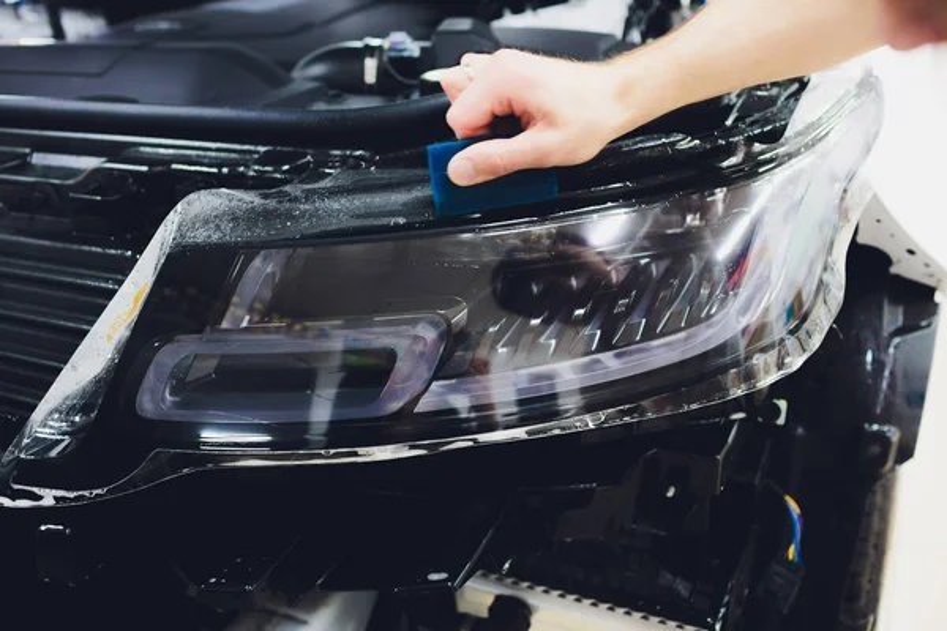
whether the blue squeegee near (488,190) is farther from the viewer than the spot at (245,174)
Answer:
No.
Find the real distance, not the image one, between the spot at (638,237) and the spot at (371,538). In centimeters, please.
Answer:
29.4cm.
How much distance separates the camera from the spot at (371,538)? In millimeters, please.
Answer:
926mm.
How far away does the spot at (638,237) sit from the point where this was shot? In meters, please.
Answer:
0.828m.
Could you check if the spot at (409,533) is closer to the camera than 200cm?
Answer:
Yes.
